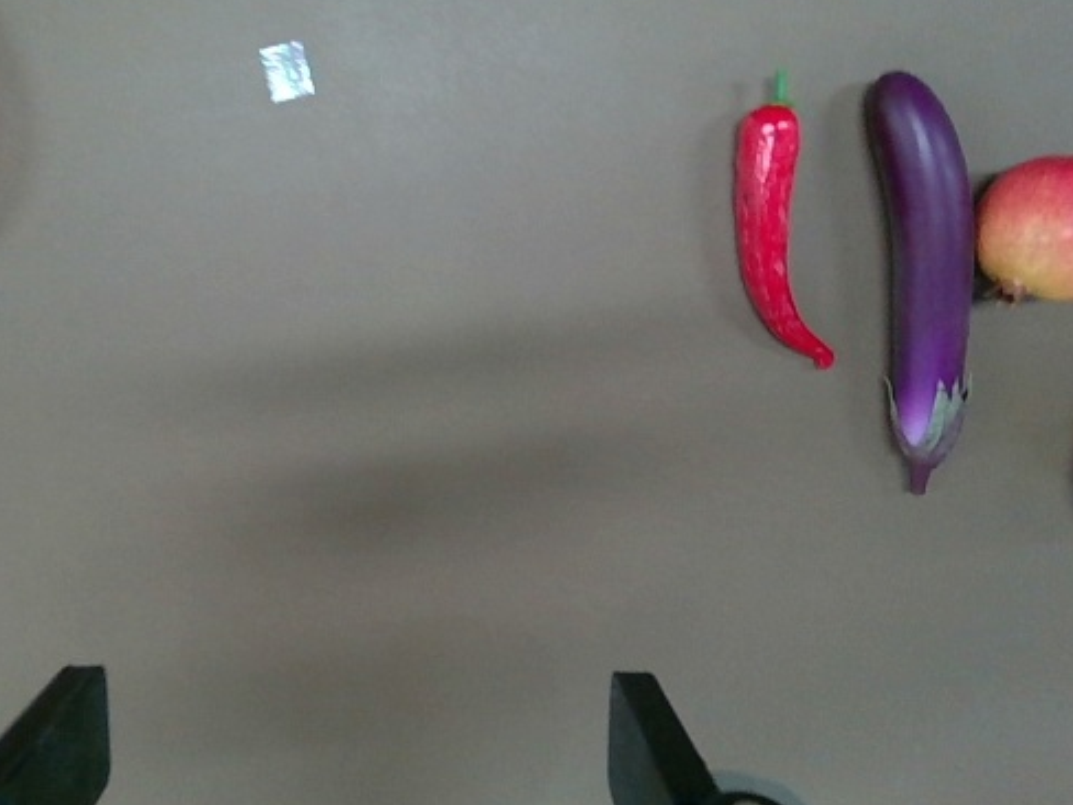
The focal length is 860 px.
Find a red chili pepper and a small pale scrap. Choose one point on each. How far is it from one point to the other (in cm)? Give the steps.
Red chili pepper: at (775, 227), depth ~ 47.7 cm
Small pale scrap: at (286, 71), depth ~ 48.5 cm
Gap across the image ~ 29.0 cm
Depth gap = 48.5 - 47.7 = 0.8 cm
Distance = sqrt(gap across the image**2 + depth gap**2) = sqrt(29.0**2 + 0.8**2) = 29.0 cm
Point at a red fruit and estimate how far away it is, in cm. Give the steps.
Location: (1043, 227)
Edge pixels: (1043, 157), (1043, 300)
Size in the image = 300 - 157 = 143 px
True size ~ 7.6 cm
Depth = focal length * true size / size in the image = 860 * 7.6 / 143 = 45.7 cm
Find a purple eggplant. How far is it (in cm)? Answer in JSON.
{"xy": [922, 267], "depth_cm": 47.8}
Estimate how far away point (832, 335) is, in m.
0.52
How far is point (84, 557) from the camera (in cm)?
54.9
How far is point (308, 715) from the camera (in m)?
0.57
